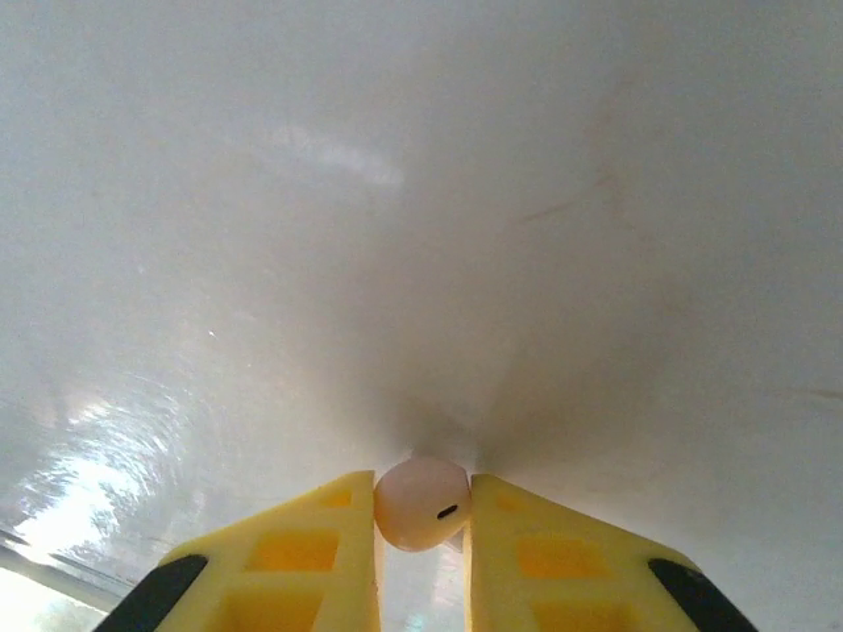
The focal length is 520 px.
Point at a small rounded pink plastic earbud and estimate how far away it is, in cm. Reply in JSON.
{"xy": [422, 503], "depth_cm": 7.9}
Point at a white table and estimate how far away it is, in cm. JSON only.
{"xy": [397, 198], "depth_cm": 6.2}
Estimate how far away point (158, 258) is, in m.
0.081
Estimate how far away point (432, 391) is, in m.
0.082
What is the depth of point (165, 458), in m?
0.129
